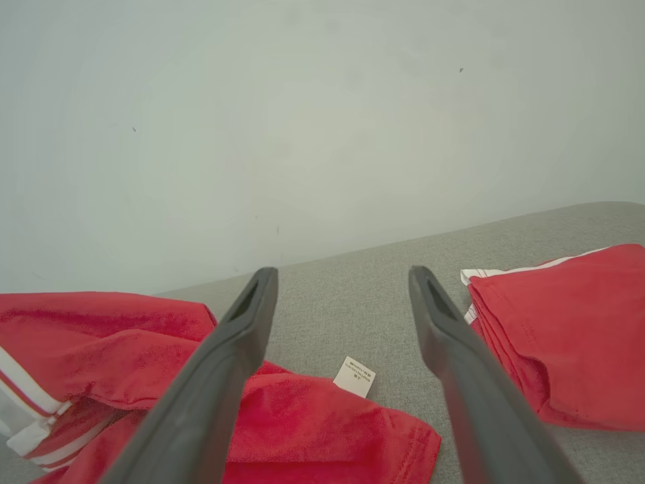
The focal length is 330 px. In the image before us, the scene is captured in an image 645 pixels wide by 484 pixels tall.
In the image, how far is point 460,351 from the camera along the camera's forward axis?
7.6 cm

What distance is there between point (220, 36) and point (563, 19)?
522 millimetres

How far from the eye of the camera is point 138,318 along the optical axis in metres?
0.28

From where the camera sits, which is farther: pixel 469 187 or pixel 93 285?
pixel 93 285

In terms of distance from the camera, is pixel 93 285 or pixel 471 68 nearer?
pixel 471 68

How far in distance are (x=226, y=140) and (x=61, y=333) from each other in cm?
40.9

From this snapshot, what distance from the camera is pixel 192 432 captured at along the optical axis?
0.06 m

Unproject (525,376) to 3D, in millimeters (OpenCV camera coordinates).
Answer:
(122, 81, 187)

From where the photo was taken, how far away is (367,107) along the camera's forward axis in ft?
1.76

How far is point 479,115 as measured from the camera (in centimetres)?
51.9

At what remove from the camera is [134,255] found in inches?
28.24

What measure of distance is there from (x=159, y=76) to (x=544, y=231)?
0.63m

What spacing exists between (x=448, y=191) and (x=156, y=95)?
52.8 cm

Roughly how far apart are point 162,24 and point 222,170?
0.24 m

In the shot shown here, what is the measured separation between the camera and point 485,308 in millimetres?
233

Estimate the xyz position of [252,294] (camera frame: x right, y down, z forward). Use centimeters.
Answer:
(-1.9, 1.5, 9.6)

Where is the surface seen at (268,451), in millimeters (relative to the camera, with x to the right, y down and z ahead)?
(-34, 131, 209)

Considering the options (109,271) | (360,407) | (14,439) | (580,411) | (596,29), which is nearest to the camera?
(580,411)

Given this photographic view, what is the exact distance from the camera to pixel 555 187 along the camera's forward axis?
0.55 metres

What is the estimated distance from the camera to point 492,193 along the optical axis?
1.866 ft

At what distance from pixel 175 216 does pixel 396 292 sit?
0.50 meters

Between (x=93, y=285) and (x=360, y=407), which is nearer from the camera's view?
(x=360, y=407)

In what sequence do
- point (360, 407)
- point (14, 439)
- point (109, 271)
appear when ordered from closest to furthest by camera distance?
point (360, 407) → point (14, 439) → point (109, 271)
